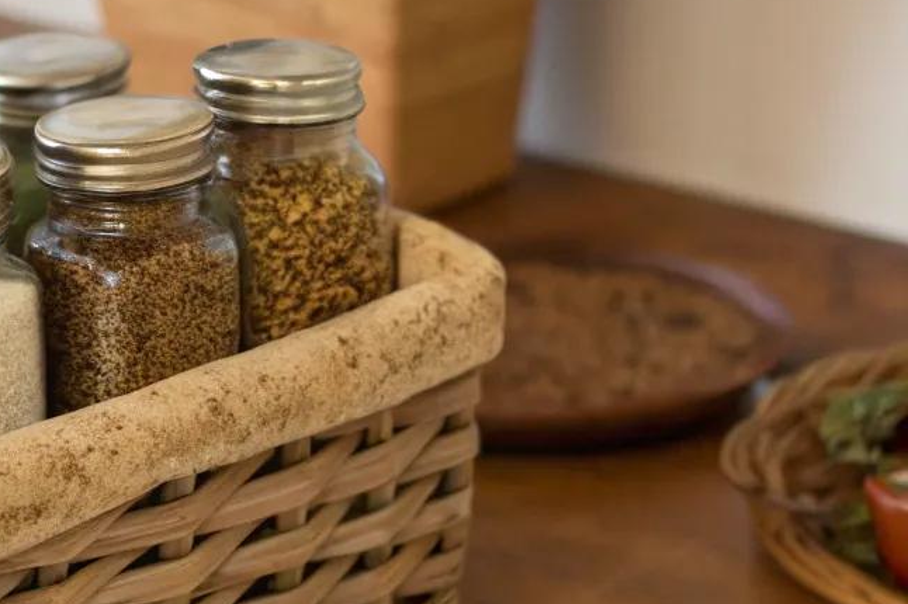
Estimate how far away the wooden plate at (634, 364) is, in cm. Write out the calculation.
Edges: (495, 360), (785, 360)
Physical span ≈ 15.0 cm
Span in pixels = 785 - 495 = 290 px
Focal length ≈ 2360 px
Depth = focal length × physical span / span in pixels = 2360 × 15.0 / 290 = 122.1 cm
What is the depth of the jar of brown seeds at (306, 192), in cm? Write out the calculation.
Edges: (267, 39), (320, 325)
Physical span ≈ 10.7 cm
Span in pixels = √((320 - 267)² + (325 - 39)²) = 291 px
Depth = focal length × physical span / span in pixels = 2360 × 10.7 / 291 = 86.8 cm
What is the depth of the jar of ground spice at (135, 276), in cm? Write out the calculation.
Edges: (121, 96), (121, 398)
Physical span ≈ 10.5 cm
Span in pixels = 398 - 96 = 302 px
Depth = focal length × physical span / span in pixels = 2360 × 10.5 / 302 = 82.1 cm
